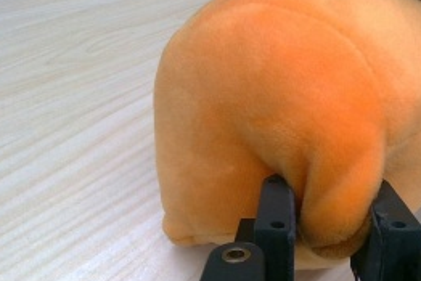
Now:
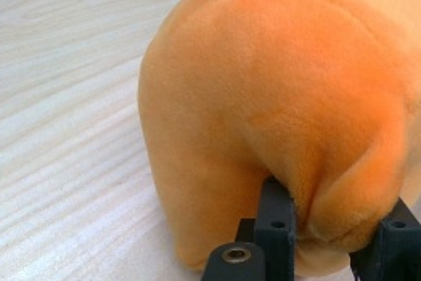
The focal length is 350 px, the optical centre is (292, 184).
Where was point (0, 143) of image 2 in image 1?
[68, 158]
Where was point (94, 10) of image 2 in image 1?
[142, 39]
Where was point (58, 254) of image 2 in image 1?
[114, 250]
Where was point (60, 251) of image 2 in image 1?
[115, 247]
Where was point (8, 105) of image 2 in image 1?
[75, 125]
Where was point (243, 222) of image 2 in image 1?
on the gripper
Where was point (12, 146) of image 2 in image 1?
[77, 160]
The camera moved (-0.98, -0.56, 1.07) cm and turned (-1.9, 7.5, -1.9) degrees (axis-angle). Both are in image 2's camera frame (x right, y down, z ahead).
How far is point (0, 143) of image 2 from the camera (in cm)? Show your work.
In image 1: (68, 158)
Lens distortion: small
Corrected for the turn = (68, 158) rotated by (1.9, -7.5, 1.9) degrees = (-3, 134)
Disparity in y = 134 - 143 = -9 px, too small to triangulate
Depth ≈ 15.7 cm
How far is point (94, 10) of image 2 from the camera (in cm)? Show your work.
In image 1: (142, 39)
Lens distortion: small
Corrected for the turn = (142, 39) rotated by (1.9, -7.5, 1.9) degrees = (87, 9)
Disparity in x = 87 - 94 = -7 px, too small to triangulate
Depth ≈ 22.4 cm
